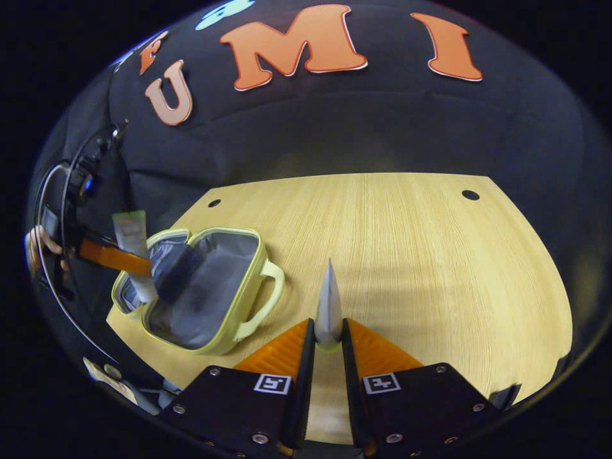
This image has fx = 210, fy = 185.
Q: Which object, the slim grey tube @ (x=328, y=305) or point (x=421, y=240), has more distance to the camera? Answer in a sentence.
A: That would be point (x=421, y=240).
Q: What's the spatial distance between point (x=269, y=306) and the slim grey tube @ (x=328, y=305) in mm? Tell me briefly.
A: Best guess: 185 millimetres.
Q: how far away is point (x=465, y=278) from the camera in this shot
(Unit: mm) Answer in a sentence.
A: I'd estimate 282 millimetres.
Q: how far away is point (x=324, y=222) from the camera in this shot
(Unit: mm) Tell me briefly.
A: Estimated at 499 millimetres.
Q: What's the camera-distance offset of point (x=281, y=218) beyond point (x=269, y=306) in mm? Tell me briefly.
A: Something like 276 millimetres.
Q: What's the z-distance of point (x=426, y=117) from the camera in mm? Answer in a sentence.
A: Its depth is about 419 millimetres.
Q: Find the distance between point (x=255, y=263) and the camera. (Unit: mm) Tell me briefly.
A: Approximately 336 millimetres.
